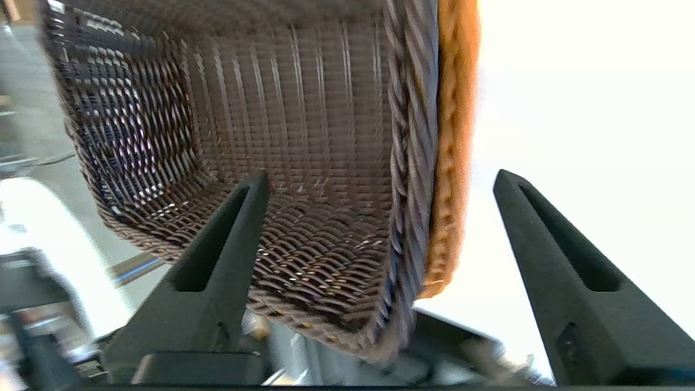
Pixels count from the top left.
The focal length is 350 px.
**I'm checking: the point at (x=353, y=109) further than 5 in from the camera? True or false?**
True

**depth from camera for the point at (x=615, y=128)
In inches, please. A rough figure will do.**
9 in

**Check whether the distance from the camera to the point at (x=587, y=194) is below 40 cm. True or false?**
True

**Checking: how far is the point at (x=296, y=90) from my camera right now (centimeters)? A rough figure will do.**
32 cm

